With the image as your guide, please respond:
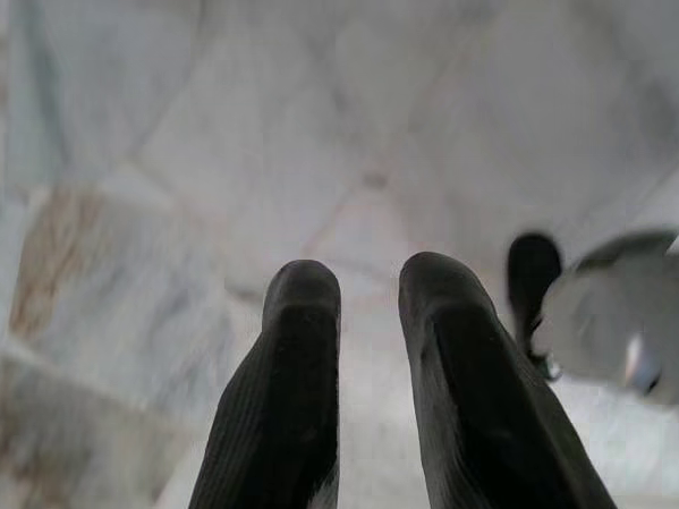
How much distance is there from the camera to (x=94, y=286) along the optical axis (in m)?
0.778

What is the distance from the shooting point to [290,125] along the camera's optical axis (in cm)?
67.9

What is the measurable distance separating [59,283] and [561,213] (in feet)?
2.659

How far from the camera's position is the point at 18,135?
2.668 ft

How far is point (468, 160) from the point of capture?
0.633 m

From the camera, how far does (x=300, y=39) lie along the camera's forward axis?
0.669 meters

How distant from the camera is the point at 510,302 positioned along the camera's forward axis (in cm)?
63.2

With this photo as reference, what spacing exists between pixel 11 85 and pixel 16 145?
11.7 cm

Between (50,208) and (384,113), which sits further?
(50,208)

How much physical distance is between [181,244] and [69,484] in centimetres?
53.8

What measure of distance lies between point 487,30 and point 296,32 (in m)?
0.267

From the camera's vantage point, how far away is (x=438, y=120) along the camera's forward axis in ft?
2.091

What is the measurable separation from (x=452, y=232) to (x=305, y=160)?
0.236m

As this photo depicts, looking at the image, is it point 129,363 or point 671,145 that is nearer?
point 671,145

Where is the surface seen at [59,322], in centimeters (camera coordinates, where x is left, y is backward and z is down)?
(49.2, -80.6, 12.0)

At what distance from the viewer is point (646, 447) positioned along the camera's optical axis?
2.017 feet

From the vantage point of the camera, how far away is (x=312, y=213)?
2.231 feet

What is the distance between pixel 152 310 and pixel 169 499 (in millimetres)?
353

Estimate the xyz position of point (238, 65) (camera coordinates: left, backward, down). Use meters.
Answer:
(0.151, -0.693, -0.283)

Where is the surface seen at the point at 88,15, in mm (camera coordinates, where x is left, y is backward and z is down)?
(438, -808, -419)

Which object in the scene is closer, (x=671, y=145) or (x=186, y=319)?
(x=671, y=145)
